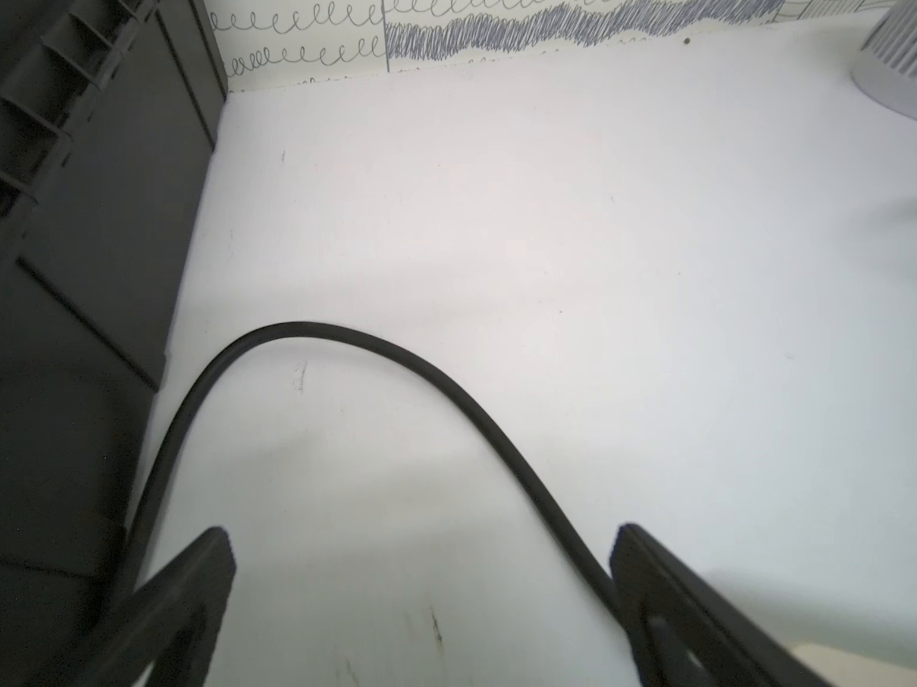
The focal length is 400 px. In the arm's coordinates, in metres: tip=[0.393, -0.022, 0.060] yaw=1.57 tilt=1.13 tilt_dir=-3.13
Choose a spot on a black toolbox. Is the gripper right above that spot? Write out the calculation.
Black toolbox: pixel (15, 283)
Spot straight below the gripper: (431, 581)
Offset right in the picture ≈ -0.111 m
Offset up in the picture ≈ 0.057 m
Picture right, in the arm's axes = (cos(yaw), sin(yaw)) = (cos(1.57), sin(1.57)) = (0.001, 1.000)
Picture up, in the arm's axes = (-sin(yaw), cos(yaw)) = (-1.000, 0.001)
Move = offset right × picture right + offset up × picture up = -0.111 × (0.001, 1.000) + 0.057 × (-1.000, 0.001) = (-0.057, -0.111) m
New position = tip + move = (0.393, -0.022) + (-0.057, -0.111) = (0.336, -0.133) m
Length of the move = √((-0.057)² + (-0.111)²) = 0.125 m
Lined up (within 0.02 m)? 0.125 ≥ 0.02, so no
